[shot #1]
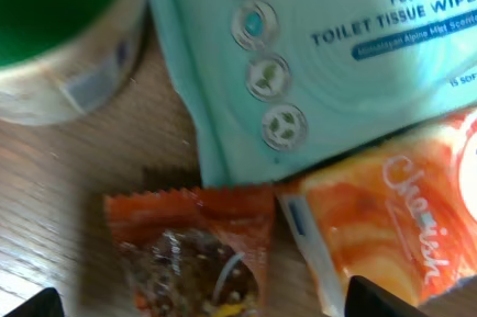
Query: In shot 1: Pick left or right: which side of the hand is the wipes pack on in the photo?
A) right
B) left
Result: A
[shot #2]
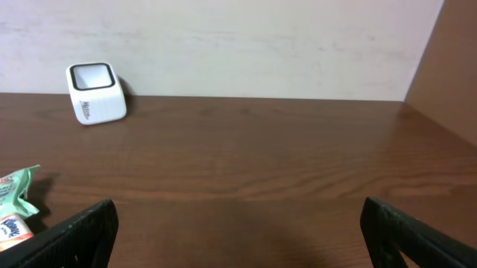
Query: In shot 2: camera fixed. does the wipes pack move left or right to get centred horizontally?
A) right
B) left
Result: A
